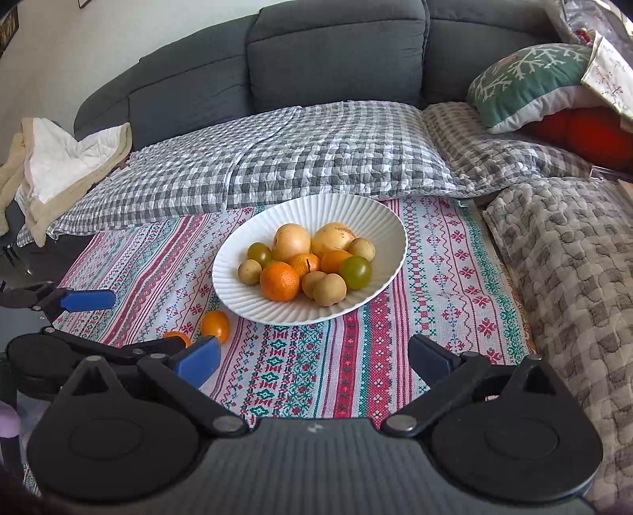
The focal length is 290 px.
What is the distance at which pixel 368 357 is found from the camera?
240mm

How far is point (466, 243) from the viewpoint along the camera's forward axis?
0.317 m

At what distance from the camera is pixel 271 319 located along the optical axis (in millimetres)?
242

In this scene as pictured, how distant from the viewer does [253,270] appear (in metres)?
0.296

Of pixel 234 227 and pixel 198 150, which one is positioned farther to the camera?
pixel 198 150

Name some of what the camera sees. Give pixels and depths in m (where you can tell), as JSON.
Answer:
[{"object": "white ribbed bowl", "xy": [241, 301], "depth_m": 0.277}, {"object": "beige blanket", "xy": [59, 159]}]

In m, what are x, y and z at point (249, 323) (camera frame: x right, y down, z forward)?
(-0.066, 0.056, 0.296)

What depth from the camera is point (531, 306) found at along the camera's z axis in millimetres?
238

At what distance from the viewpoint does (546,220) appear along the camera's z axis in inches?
9.49

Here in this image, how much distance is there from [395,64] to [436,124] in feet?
0.829

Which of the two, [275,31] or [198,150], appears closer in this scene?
[198,150]

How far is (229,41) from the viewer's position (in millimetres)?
800

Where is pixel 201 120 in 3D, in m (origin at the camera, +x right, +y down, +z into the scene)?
(-0.404, -0.532, 0.908)

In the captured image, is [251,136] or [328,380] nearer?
[328,380]

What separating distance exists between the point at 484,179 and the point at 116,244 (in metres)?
0.662

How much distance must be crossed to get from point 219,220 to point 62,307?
31.2cm

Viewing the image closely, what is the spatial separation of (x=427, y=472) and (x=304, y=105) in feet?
3.079

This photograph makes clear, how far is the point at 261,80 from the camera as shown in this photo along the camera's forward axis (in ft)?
2.675
